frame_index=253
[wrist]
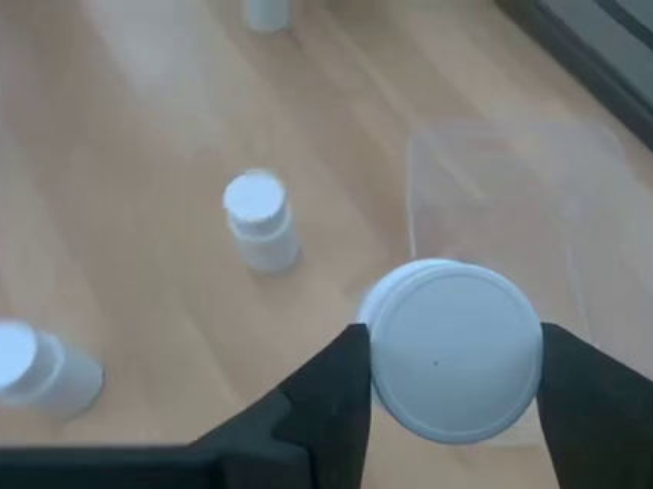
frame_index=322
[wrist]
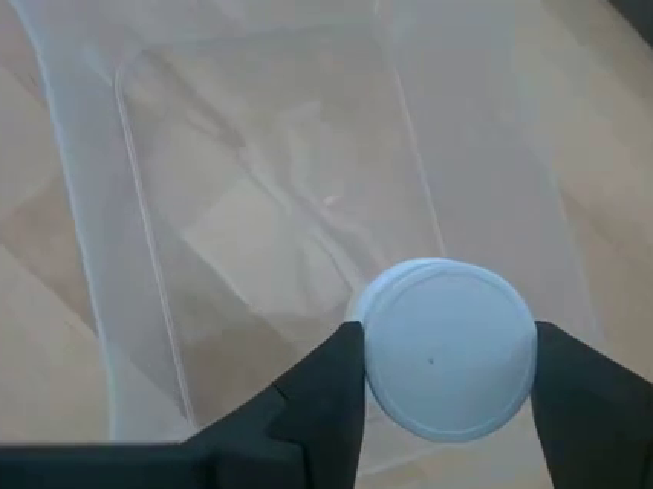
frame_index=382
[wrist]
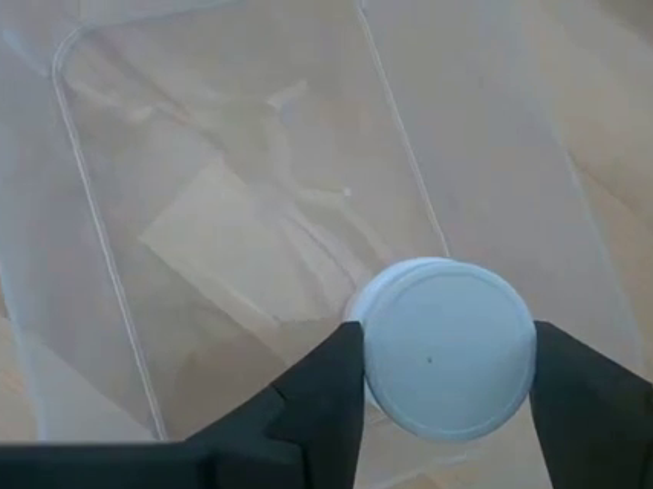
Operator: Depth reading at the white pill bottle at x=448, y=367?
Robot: around 9.5 centimetres
